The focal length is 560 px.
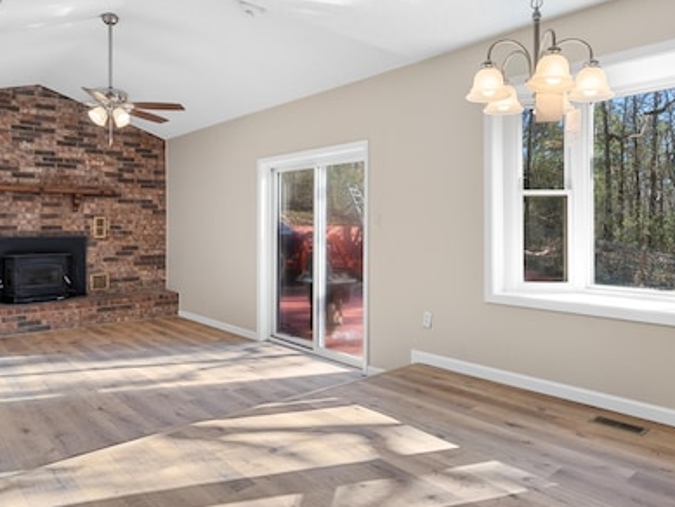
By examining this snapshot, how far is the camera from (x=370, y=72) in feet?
15.4

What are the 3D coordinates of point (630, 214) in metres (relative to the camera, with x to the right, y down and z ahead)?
(1.90, -0.25, 3.51)

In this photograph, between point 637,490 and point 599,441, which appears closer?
point 637,490

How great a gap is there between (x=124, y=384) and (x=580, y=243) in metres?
3.72

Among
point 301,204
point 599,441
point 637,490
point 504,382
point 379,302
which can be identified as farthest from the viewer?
point 301,204

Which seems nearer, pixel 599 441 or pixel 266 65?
pixel 599 441

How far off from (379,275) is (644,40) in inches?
104

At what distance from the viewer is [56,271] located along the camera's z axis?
755cm

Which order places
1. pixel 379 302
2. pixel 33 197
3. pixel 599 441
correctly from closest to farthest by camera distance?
pixel 599 441, pixel 379 302, pixel 33 197

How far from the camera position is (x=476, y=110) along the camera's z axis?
12.7 ft

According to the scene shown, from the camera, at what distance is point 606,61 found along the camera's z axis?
311cm

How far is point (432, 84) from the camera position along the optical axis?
4.19m

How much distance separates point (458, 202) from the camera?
4044 mm

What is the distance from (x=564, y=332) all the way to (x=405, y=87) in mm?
2258

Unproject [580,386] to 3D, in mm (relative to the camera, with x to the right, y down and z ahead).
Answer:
(1475, 802, 3336)

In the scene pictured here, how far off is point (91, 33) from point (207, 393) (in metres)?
3.56

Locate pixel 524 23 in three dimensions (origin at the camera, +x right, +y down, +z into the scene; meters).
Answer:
(1.20, -1.47, 3.47)

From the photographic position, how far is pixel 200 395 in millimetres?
4476

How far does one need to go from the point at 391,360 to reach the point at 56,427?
2.42m

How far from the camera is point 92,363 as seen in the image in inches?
217

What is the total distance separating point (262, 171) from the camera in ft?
20.9

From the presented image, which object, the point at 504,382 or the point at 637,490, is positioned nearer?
the point at 637,490

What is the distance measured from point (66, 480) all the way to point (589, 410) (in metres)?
2.71
